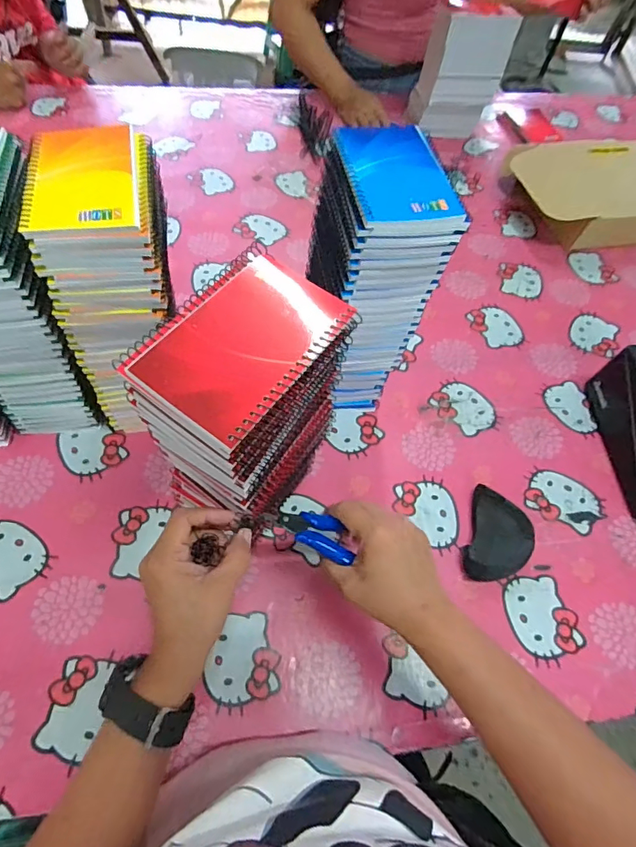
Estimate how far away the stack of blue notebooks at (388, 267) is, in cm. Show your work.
Endpoints: (410, 125), (353, 408)
Physical size ≈ 32.5 cm
Size in pixels = √((410 − 353)² + (408 − 125)²) = 289 px
Focal length ≈ 450 px
Depth = focal length × physical size ÷ size in pixels = 450 × 32.5 ÷ 289 = 50.6 cm
